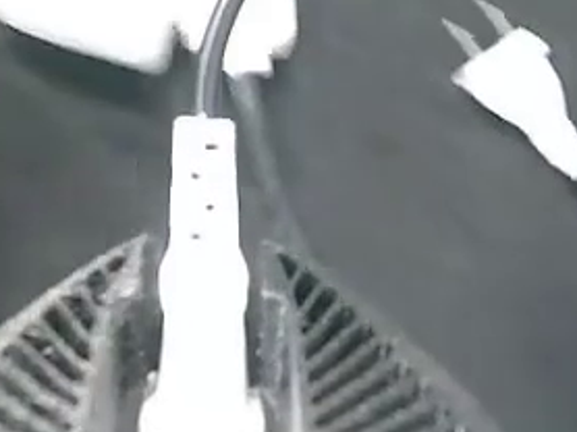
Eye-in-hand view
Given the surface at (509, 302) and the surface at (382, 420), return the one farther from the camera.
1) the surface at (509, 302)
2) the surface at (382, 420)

1

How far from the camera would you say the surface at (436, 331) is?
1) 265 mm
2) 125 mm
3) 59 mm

1

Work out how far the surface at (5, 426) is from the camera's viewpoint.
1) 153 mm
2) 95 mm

2

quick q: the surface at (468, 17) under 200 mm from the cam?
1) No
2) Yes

1

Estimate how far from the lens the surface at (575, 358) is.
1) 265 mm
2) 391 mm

1

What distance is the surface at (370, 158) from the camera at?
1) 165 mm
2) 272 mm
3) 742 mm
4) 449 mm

2

